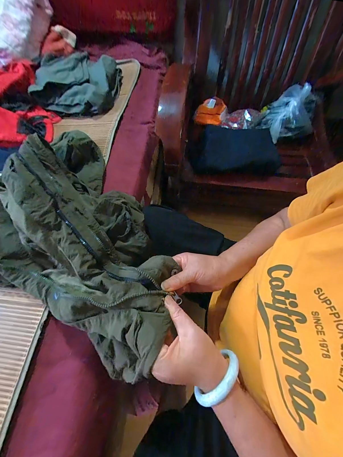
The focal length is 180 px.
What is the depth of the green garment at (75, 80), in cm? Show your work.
Edge pixels: (28, 87), (119, 87)
True size ≈ 32.9 cm
Apparent size = 119 - 28 = 91 px
Distance = focal length × true size / apparent size = 180 × 32.9 / 91 = 65.1 cm
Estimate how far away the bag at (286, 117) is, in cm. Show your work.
Edge pixels: (293, 85), (293, 138)
True size ≈ 21.4 cm
Apparent size = 138 - 85 = 53 px
Distance = focal length × true size / apparent size = 180 × 21.4 / 53 = 72.7 cm
